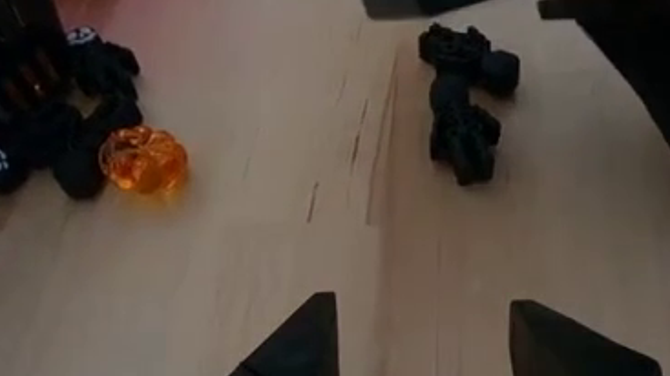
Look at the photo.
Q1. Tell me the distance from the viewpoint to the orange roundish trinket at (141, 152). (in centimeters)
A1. 17.1 centimeters

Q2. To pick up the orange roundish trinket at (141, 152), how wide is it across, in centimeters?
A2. 2.4 centimeters

